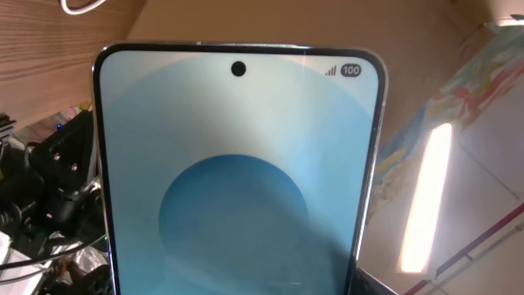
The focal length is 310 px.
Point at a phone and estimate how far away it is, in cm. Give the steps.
Pixel: (238, 123)
Edge pixels: (103, 192), (368, 192)
Apparent size = 368 − 103 = 265 px
Actual size ≈ 6.8 cm
Distance from the camera = focal length × actual size ÷ apparent size = 310 × 6.8 ÷ 265 = 8.0 cm
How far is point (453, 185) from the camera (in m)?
2.52
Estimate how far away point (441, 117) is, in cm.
262.3
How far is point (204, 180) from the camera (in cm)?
7.9
